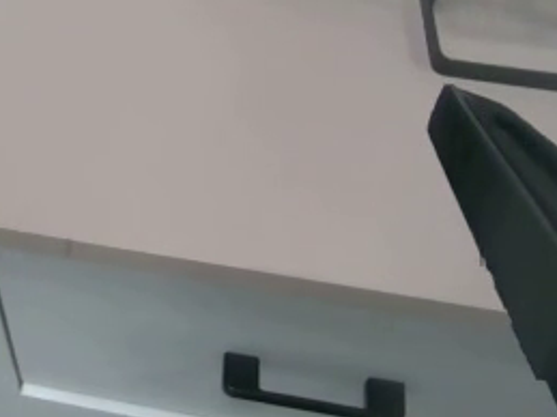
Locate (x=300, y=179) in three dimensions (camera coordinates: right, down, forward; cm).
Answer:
(0.9, -1.5, 34.9)

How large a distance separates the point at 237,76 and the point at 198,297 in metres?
0.119

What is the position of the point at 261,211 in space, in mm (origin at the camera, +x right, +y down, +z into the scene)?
(-9, 1, 334)

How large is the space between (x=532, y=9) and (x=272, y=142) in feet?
0.664

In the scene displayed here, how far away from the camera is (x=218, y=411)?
509mm

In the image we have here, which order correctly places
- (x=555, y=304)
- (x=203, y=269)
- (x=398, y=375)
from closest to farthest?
(x=555, y=304) < (x=203, y=269) < (x=398, y=375)

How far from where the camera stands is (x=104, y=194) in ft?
1.049

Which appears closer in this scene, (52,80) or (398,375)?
(52,80)

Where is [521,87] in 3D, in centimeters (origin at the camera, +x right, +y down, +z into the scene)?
(12.9, -6.8, 41.6)

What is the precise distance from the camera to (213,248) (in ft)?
1.038

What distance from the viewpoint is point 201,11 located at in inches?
15.76

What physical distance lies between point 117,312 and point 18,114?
0.121 meters

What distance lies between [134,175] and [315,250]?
0.090 meters

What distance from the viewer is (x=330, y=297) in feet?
1.071

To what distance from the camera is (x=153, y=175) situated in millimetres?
332

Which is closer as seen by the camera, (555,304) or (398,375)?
(555,304)

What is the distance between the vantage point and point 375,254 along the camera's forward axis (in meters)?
0.334

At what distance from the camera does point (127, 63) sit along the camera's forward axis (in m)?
0.368

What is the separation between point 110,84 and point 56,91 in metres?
0.029

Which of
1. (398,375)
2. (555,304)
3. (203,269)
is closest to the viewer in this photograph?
(555,304)

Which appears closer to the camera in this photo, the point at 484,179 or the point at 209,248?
the point at 484,179

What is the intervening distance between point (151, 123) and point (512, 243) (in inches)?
10.15

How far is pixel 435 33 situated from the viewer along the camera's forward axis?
0.419 meters
